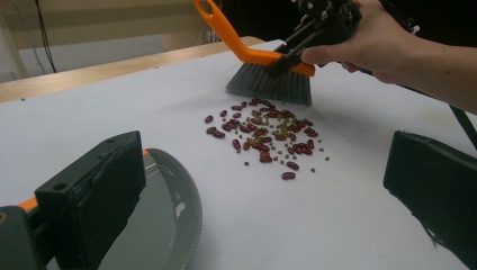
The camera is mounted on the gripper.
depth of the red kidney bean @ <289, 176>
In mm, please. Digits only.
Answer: 270
